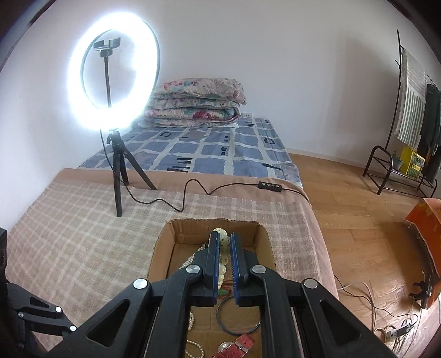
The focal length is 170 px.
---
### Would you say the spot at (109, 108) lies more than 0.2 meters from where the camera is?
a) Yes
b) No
a)

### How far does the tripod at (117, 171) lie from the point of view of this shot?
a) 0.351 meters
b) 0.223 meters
a)

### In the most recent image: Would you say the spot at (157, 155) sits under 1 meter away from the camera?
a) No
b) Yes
b)

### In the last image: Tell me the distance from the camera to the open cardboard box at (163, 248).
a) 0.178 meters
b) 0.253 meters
b)

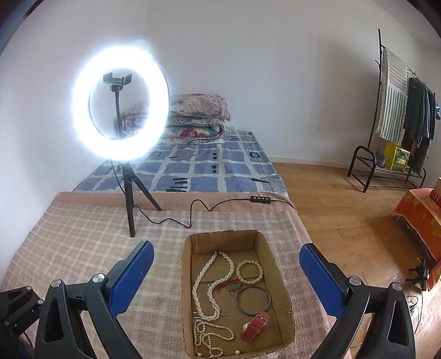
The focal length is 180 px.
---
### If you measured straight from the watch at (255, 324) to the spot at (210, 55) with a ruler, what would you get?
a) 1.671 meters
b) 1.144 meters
a)

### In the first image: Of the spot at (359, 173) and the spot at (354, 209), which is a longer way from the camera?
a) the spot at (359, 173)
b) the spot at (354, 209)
a)

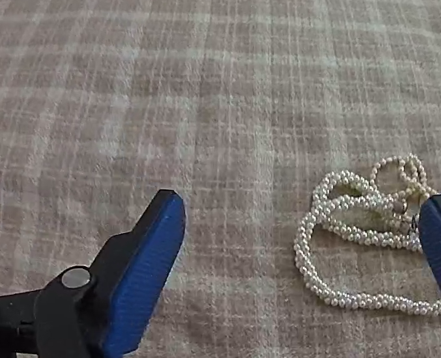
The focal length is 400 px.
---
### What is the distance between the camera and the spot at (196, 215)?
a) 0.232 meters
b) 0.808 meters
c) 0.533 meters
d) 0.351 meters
a)

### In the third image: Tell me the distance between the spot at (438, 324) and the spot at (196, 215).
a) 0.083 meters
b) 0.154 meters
b)

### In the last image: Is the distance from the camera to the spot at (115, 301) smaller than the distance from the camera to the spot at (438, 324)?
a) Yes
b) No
a)

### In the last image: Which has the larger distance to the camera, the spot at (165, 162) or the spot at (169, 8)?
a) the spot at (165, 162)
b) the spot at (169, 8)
b)

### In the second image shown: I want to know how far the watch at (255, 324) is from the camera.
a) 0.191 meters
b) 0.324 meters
a)

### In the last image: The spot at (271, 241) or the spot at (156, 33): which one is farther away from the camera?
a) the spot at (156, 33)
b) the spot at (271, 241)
a)

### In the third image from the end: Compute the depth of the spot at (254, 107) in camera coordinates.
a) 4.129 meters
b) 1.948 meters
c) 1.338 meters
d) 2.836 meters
c)

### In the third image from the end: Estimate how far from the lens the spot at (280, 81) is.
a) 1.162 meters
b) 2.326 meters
a)

